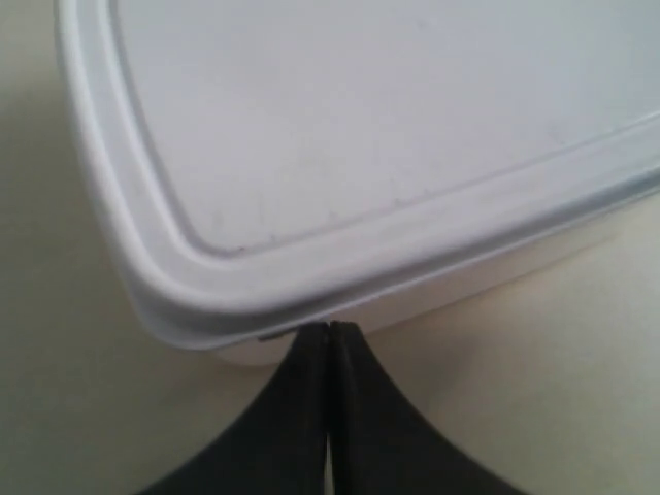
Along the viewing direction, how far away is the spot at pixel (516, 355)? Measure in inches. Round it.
Close to 6in.
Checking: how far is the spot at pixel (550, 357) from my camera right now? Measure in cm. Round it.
16cm, roughly.
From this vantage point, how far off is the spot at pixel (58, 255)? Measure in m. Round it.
Looks like 0.17m.
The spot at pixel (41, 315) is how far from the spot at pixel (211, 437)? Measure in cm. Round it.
approx 7cm
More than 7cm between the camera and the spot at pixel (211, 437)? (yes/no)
yes
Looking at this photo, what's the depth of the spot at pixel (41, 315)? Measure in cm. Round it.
I'd estimate 16cm.
